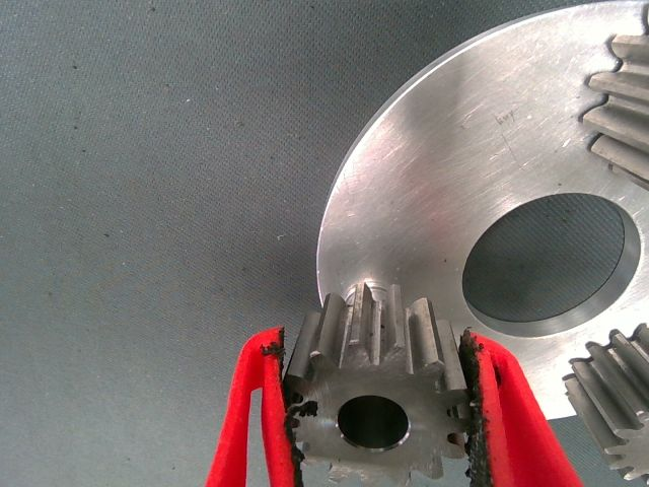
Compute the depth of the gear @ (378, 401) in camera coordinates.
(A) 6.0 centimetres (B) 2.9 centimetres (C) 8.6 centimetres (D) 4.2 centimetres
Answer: (C)
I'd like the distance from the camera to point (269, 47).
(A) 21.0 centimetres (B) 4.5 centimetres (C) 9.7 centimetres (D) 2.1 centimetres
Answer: (C)
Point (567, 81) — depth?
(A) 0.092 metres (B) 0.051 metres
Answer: (A)
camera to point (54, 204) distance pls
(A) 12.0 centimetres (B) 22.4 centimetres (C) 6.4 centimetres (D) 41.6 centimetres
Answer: (A)
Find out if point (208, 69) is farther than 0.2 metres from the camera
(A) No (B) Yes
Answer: (A)
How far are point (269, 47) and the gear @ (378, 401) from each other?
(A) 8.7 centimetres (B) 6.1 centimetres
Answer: (A)
